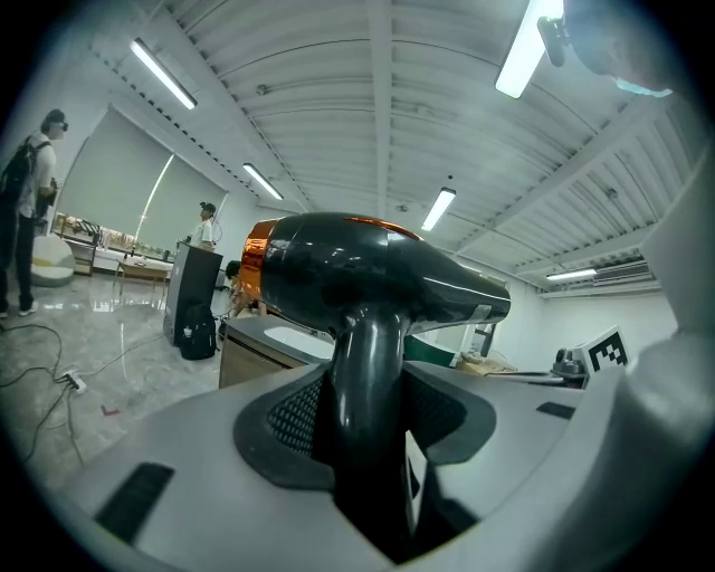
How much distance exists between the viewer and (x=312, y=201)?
387.9 centimetres

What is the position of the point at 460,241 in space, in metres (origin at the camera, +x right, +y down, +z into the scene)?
(2.319, -0.933, 3.476)

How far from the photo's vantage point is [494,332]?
3590 millimetres

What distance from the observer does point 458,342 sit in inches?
147.87

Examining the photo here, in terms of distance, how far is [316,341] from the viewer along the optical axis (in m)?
1.04

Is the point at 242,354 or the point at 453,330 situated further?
the point at 453,330

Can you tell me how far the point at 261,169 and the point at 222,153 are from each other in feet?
3.05

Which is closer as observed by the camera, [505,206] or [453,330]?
[505,206]

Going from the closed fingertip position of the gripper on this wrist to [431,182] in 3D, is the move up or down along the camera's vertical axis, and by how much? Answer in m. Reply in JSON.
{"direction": "up", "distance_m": 1.467}

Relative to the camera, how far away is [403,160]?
6.071 ft

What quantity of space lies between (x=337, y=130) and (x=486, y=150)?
1.70 meters

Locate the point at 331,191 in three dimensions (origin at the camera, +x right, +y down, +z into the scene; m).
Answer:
(-0.571, -1.856, 3.175)

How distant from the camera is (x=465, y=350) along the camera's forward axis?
366.1cm

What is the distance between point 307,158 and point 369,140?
1140mm

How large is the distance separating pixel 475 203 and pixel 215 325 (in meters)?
3.73

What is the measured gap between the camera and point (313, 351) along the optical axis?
34.30 inches

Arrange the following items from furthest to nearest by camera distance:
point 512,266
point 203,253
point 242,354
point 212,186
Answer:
point 512,266 > point 212,186 > point 203,253 > point 242,354

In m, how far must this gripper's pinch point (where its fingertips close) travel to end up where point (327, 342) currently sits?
1.05

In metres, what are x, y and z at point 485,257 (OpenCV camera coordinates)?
(3.108, -0.620, 3.588)

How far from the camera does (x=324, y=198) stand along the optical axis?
3.54m

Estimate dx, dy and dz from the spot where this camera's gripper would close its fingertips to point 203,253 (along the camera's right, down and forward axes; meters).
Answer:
(-1.572, -0.351, 1.226)

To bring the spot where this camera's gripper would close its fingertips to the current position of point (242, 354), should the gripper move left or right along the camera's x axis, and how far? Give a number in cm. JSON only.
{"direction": "left", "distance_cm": 64.1}

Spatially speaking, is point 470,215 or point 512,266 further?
point 512,266

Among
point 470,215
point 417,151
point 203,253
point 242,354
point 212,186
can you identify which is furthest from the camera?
point 212,186

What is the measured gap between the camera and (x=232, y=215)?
147.63 inches

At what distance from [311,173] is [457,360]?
4846mm

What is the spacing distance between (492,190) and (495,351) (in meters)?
3.89
